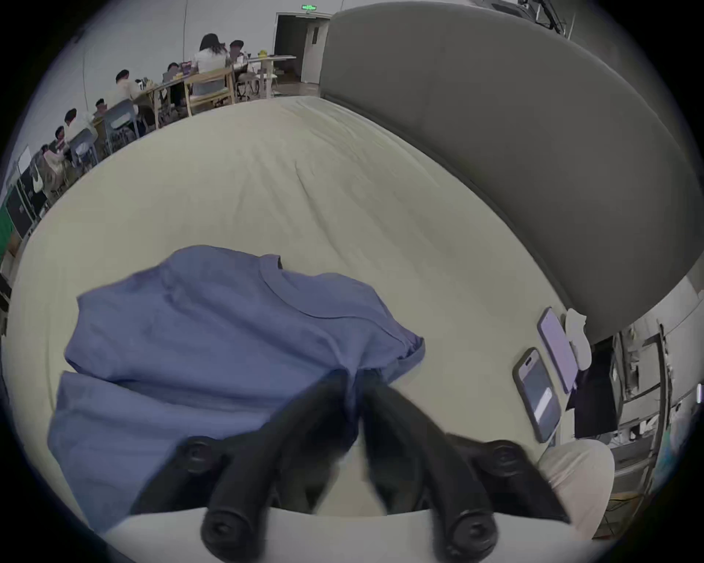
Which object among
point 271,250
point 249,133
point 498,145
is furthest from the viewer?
point 249,133

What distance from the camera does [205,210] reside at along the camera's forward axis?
24.6cm

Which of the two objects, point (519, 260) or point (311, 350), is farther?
point (519, 260)

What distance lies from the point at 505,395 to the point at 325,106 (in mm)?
949

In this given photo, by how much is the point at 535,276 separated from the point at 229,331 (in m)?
0.486

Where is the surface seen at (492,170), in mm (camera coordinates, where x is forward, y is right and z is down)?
(355, 316, -252)

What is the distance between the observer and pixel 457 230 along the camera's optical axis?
12.43 inches

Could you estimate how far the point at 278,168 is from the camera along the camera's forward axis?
0.322m

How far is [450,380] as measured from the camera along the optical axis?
0.624 feet

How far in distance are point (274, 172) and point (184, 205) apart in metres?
0.163

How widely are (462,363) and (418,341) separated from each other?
6.3 centimetres

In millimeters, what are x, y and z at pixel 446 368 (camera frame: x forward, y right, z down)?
(197, 100, 92)

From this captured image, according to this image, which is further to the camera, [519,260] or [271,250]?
[519,260]

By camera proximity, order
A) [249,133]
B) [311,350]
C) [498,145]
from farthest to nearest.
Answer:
1. [249,133]
2. [498,145]
3. [311,350]

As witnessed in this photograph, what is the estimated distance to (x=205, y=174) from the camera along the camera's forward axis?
0.291 metres

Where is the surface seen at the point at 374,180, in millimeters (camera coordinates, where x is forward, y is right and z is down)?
(346, 40, -185)

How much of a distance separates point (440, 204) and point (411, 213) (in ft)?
0.278

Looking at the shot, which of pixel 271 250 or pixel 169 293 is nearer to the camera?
pixel 169 293

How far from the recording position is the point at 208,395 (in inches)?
4.77

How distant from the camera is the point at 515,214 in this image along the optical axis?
13.85 inches

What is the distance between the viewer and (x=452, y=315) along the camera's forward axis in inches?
9.13

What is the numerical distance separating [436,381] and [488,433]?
0.331 ft

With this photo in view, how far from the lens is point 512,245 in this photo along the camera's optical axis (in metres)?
0.337
